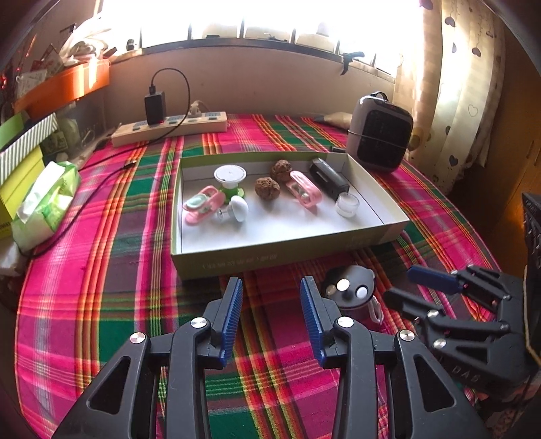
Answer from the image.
1. Using top-left origin pixel coordinates, which of the power strip or the pink-and-mint clip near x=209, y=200 has the maximum vertical coordinate?
the pink-and-mint clip
2. First claim: the power strip is closer to the camera than the pink-and-mint clip. Second claim: the pink-and-mint clip is closer to the camera than the power strip. Which should be accepted, the second claim or the first claim?
the second claim
